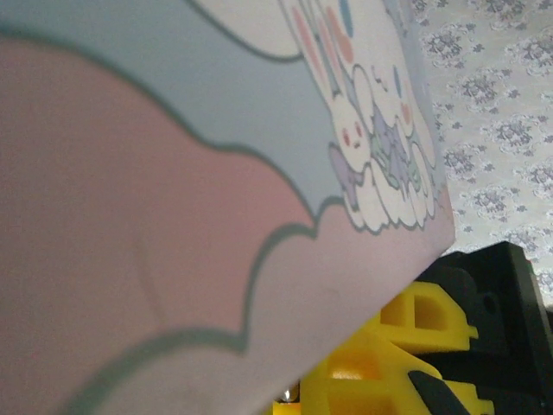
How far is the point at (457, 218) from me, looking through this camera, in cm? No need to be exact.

roughly 60 cm

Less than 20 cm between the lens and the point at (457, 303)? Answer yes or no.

yes

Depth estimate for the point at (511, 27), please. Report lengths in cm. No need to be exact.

roughly 48 cm

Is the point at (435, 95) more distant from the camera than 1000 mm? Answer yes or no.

no

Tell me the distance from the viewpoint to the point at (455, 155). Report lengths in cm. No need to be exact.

roughly 57 cm

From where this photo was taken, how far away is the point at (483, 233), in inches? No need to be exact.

roughly 23 in

